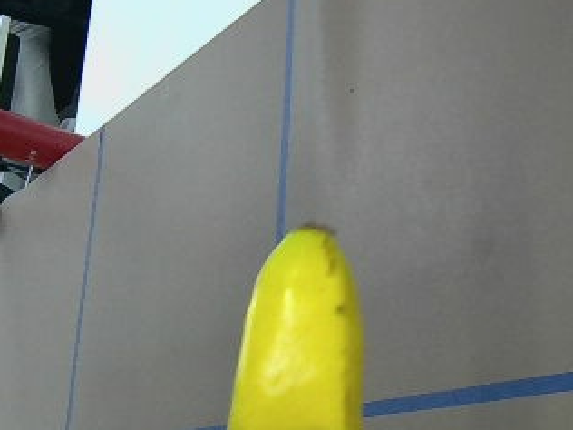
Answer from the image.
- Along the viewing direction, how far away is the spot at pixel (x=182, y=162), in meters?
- Around 0.870 meters
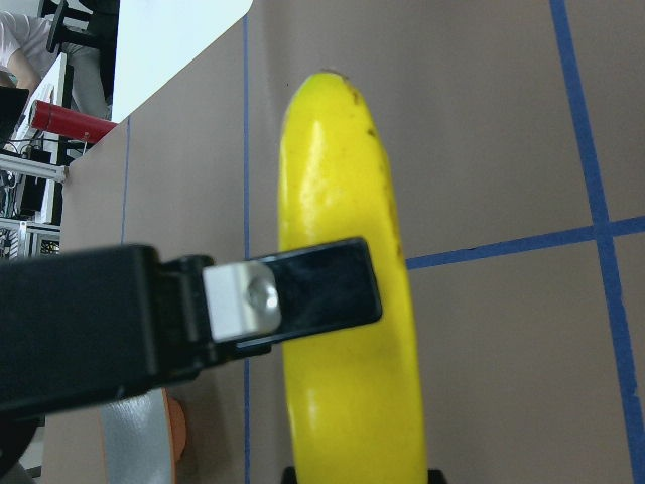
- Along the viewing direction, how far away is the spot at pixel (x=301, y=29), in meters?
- Around 0.567 meters
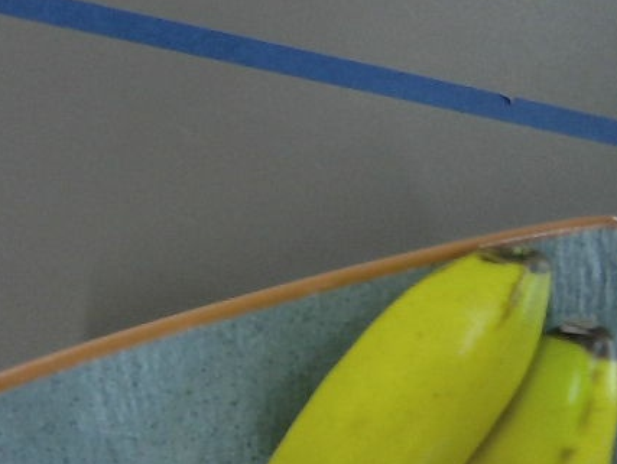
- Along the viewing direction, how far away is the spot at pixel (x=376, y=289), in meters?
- Around 0.178 meters
